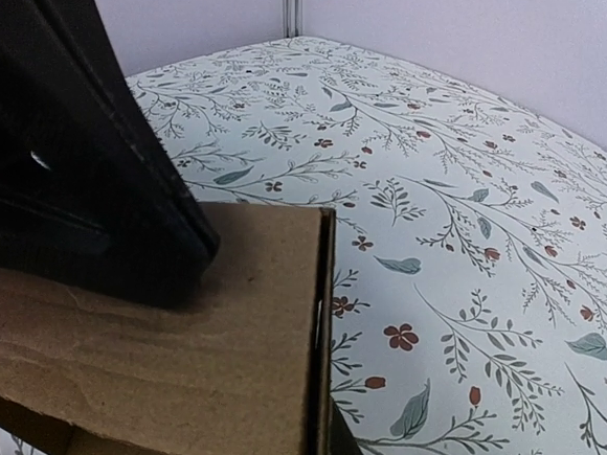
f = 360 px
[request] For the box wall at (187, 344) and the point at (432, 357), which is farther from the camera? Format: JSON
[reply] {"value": "point at (432, 357)"}
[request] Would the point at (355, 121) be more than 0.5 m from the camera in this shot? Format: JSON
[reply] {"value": false}
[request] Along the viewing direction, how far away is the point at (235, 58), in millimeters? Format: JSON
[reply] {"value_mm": 553}
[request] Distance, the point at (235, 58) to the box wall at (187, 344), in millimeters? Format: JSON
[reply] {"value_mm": 593}
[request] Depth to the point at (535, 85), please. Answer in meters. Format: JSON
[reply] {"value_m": 0.406}
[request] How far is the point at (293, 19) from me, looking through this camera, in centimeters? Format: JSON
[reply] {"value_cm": 69.5}
